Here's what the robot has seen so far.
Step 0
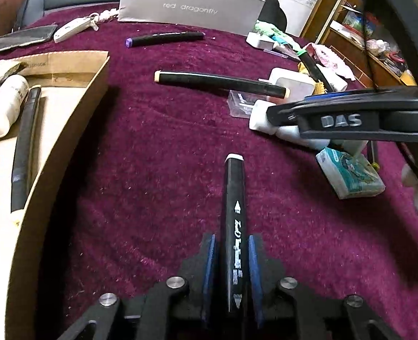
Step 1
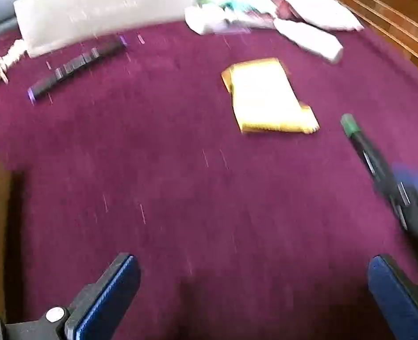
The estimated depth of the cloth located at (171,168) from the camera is 24.1 cm.
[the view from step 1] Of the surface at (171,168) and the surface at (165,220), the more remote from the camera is the surface at (171,168).
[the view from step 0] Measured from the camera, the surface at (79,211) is 12.0 cm away.
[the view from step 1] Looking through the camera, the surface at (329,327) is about 15.0 cm away.
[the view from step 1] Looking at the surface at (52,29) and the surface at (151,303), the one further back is the surface at (52,29).
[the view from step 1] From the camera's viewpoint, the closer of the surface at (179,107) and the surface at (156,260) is the surface at (156,260).
